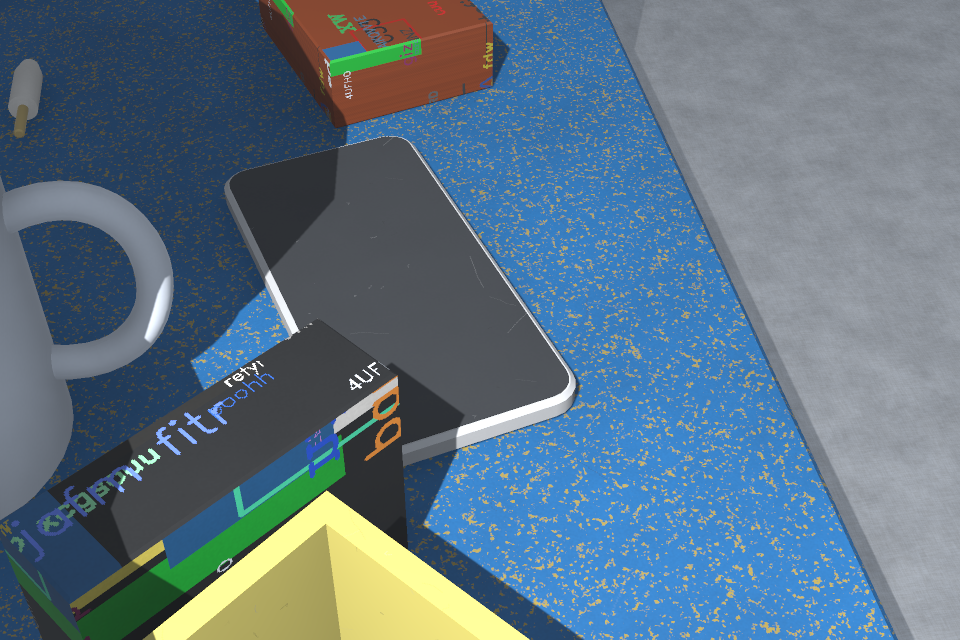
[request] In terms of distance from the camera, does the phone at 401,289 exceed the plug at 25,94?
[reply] no
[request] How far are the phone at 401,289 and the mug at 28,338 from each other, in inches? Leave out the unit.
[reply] 5
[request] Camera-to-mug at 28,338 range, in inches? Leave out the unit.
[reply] 13
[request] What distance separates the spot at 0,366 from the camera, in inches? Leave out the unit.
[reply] 12
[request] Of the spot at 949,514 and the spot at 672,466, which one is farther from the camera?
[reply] spot at 949,514
